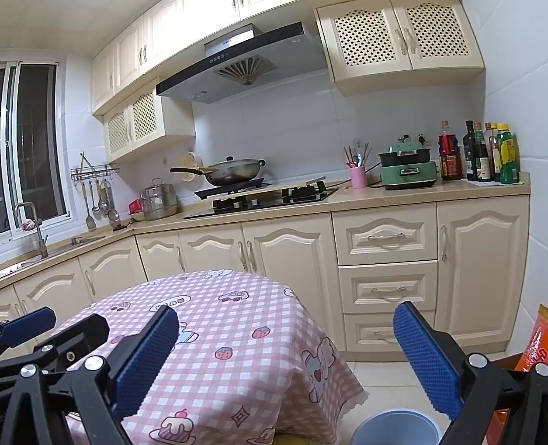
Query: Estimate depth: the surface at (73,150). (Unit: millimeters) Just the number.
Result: 1591
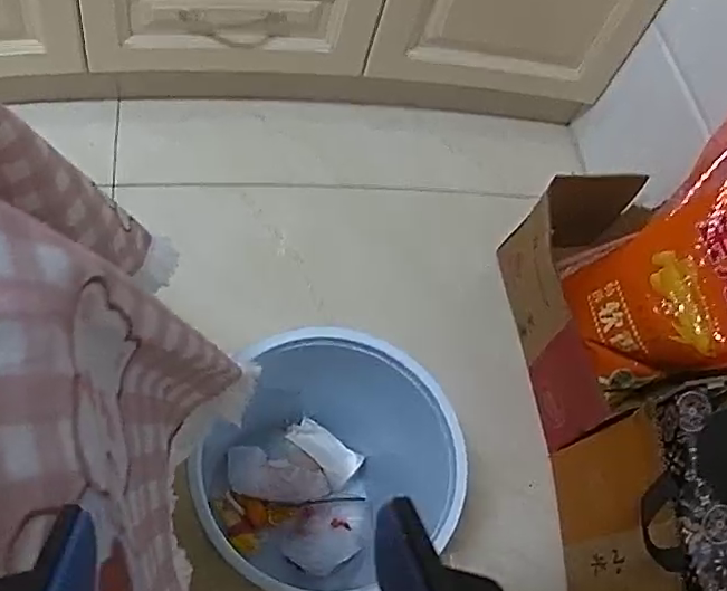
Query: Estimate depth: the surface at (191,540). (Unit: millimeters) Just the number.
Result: 744
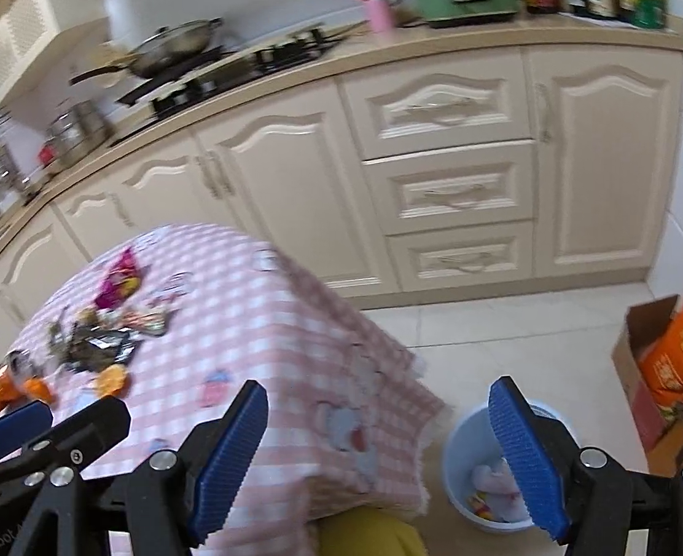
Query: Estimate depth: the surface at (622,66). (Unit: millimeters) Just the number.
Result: 546
